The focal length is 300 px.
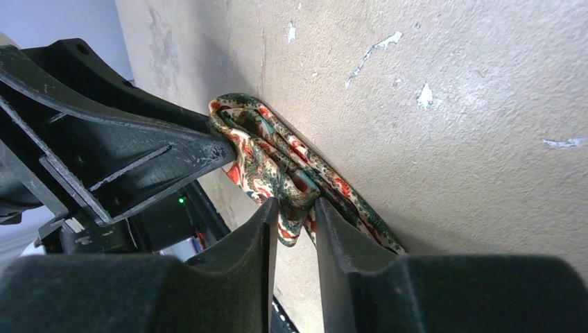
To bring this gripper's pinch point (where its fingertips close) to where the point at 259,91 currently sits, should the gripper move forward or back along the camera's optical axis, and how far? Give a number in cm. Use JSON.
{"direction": "forward", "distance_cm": 2.5}

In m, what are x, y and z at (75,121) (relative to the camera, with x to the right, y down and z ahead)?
(-0.119, -0.027, 0.157)

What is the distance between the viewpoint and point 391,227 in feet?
0.409

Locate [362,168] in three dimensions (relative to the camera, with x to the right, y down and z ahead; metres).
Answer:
(0.026, -0.001, 0.127)

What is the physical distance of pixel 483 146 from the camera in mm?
84

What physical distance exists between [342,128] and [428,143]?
40 mm

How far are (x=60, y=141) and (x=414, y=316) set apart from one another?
0.621 ft

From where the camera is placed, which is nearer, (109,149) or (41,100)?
(41,100)

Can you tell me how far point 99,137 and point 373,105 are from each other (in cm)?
14.6

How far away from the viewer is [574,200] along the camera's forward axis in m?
0.071

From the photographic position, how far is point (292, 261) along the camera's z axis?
0.216 metres

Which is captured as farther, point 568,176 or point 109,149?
point 109,149

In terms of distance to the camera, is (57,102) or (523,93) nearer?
(523,93)

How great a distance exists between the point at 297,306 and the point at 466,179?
0.618ft

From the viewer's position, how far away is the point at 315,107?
139 mm

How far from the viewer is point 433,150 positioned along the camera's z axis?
0.319 ft

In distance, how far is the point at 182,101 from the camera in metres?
0.311

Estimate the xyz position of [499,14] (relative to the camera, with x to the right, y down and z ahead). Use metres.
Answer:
(0.048, -0.038, 0.071)

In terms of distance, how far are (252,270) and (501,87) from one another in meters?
0.075

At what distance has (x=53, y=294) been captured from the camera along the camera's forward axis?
3.1 centimetres

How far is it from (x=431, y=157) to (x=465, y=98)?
0.022m

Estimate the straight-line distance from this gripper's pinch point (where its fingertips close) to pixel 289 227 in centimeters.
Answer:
1.4

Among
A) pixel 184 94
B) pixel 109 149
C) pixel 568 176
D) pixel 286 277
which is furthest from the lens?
pixel 184 94

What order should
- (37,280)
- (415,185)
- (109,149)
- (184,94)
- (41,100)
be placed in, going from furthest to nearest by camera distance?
(184,94), (109,149), (41,100), (415,185), (37,280)

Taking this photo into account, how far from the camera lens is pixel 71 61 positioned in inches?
6.98

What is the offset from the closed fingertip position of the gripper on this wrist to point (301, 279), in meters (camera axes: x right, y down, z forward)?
(0.003, 0.062, 0.066)

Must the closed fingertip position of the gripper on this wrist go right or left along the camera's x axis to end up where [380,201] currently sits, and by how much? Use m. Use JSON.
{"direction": "right", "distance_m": 0.035}
